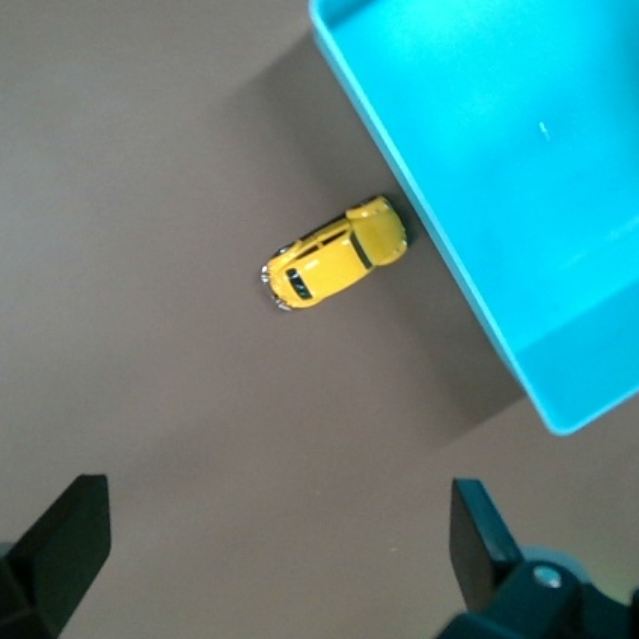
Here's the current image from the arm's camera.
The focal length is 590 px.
The spot occupied by the yellow beetle car at x=323, y=262 is where the turquoise bin at x=573, y=88 needs to end up; what move in the camera's left/right, up/down and forward/back directions gets it there? [centimetres]
Answer: Left: 18.4cm; down: 12.9cm; back: 2.0cm
Is the yellow beetle car over 12cm across?
Answer: Nope
